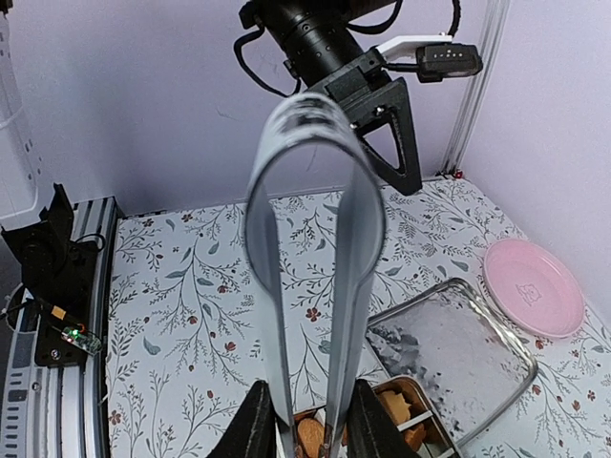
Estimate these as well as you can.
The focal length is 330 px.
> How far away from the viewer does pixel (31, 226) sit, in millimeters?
234 millimeters
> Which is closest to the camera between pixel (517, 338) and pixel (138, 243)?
Pixel (517, 338)
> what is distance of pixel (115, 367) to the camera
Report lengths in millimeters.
289 millimeters
